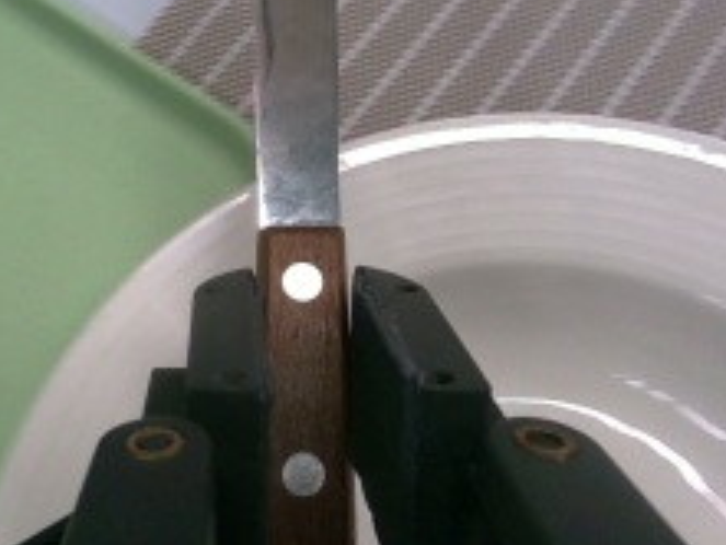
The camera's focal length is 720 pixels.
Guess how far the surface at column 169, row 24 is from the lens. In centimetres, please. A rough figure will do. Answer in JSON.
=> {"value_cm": 20}
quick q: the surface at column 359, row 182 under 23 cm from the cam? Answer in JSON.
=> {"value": true}
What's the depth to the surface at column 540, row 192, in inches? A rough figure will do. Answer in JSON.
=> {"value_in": 6}
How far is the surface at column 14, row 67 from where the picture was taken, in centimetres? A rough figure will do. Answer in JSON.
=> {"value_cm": 19}
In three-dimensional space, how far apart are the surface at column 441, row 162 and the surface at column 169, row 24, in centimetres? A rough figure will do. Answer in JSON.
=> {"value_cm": 10}
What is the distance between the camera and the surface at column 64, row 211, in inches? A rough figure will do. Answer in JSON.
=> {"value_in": 7}
